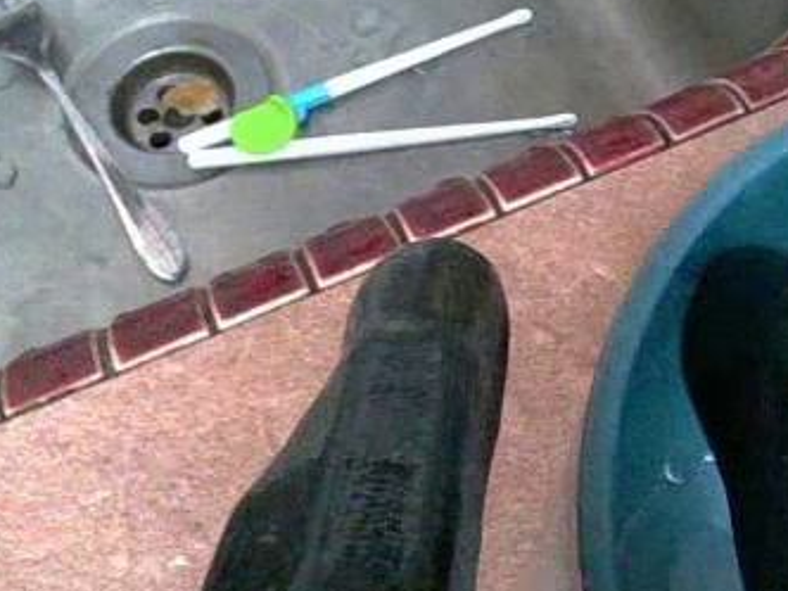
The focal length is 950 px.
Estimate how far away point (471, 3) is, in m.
0.417
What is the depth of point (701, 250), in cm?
9.5
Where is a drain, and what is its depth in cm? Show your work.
Position in the image: (167, 79)
Opposite edges: (107, 145), (252, 45)
Size in the image = √((252 − 107)² + (145 − 45)²) = 176 px
Actual size ≈ 7.2 cm
Distance from the camera = focal length × actual size / size in the image = 950 × 7.2 / 176 = 38.9 cm
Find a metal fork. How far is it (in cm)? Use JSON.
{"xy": [13, 20], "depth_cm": 40.2}
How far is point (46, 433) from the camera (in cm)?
17.0
